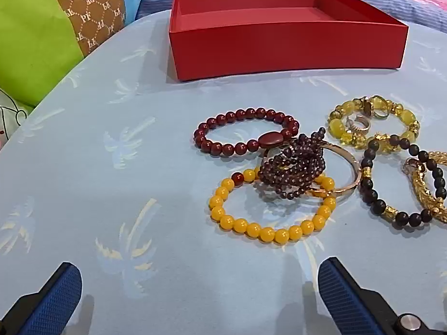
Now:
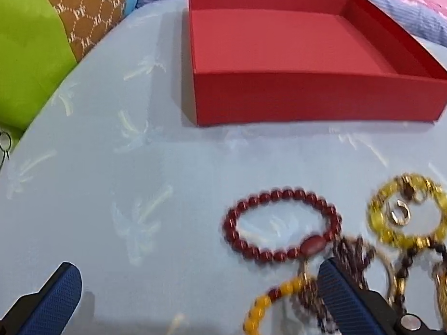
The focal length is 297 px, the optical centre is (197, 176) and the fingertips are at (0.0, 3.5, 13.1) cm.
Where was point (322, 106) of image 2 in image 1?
[285, 56]
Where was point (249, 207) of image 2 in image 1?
[217, 124]
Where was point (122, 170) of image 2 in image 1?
[115, 112]
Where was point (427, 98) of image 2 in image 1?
[383, 44]
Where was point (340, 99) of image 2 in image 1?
[295, 47]
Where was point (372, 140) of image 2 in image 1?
[331, 79]
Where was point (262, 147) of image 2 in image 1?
[231, 88]
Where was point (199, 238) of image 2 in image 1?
[173, 147]
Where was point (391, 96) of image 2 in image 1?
[345, 41]
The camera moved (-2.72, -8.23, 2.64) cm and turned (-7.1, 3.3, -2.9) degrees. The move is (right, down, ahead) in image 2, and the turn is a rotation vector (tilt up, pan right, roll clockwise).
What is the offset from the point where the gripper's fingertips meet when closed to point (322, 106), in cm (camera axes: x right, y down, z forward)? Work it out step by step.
In image 1: (285, 56)
Lens distortion: too large to triangulate
Depth by eye ~ 20.7 cm
Right of the camera ~ 9.6 cm
Down from the camera ~ -5.3 cm
From the fingertips = (right, down, depth) - fingertips = (9.6, -5.3, 20.7) - (0.0, 3.5, 13.1) = (9.6, -8.8, 7.6) cm
Would closing now pinch that exact spot? no
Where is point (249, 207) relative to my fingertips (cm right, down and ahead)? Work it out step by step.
In image 1: (217, 124)
Lens distortion: small
Corrected for the turn = (217, 124) rotated by (7.1, -3.3, 2.9) degrees = (204, 86)
Parallax in y = 86 - 207 = -121 px
Pixels from centre = 86 - 176 = -90 px
Depth = (focal length * move down - pixels from centre * move ahead) / parallax = (297 * (-8.23) - (-90) * 2.64) / (-121) = (-2444.31 - (-237.6)) / (-121) = -2206.71 / (-121) = 18.2 cm
Right of the camera = (x - centre x) * depth / focal length = (249 - 197) * 18.2 / 297 = 3.2 cm
Down from the camera = (y - centre y) * depth / focal length = (207 - 176) * 18.2 / 297 = 1.9 cm
From the fingertips = (right, down, depth) - fingertips = (3.2, 1.9, 18.2) - (0.0, 3.5, 13.1) = (3.2, -1.6, 5.1) cm
Would closing now pinch that exact spot? no
